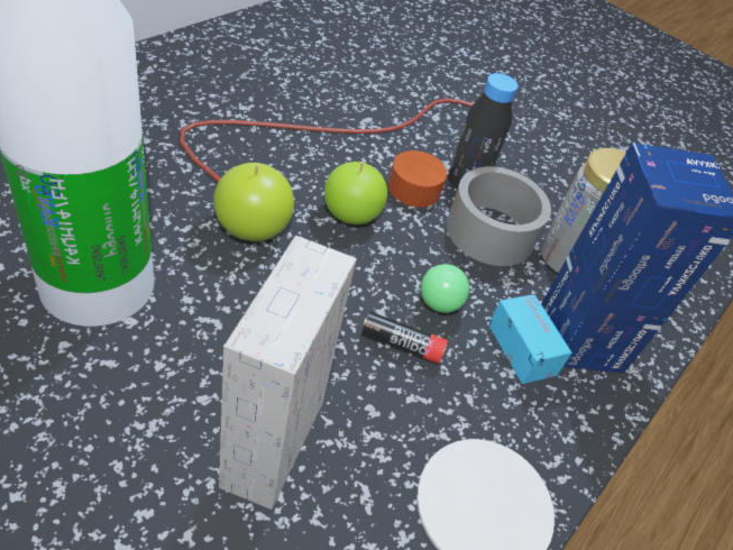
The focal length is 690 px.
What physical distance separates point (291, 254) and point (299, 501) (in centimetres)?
18.5

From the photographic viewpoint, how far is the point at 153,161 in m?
0.69

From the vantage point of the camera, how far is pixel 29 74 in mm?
380

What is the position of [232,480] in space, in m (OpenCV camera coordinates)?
(-0.089, 0.137, 0.460)

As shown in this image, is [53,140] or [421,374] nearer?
[53,140]

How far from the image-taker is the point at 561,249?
654 millimetres

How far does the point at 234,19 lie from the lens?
0.89 meters

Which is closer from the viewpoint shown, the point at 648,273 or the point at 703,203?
the point at 703,203

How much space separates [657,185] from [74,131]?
1.250ft

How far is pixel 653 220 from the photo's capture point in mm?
467

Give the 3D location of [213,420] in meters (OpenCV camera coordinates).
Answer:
(-0.112, 0.107, 0.509)

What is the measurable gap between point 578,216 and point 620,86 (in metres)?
0.43

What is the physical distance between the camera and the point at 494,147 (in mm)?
693

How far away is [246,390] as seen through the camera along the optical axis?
375 mm

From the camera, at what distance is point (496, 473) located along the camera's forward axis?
1.686 feet

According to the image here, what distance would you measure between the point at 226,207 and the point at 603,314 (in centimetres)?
32.7

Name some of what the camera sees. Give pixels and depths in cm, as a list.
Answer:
- coaster (484, 503): 49.6 cm
- ball (445, 289): 58.7 cm

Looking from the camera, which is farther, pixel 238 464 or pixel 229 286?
pixel 229 286
